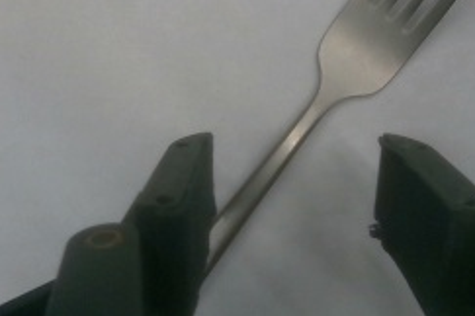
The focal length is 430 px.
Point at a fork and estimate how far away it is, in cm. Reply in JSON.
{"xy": [378, 34], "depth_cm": 12.3}
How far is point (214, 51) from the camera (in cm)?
12.6
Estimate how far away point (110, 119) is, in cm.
12.6
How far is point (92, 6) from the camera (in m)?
0.127
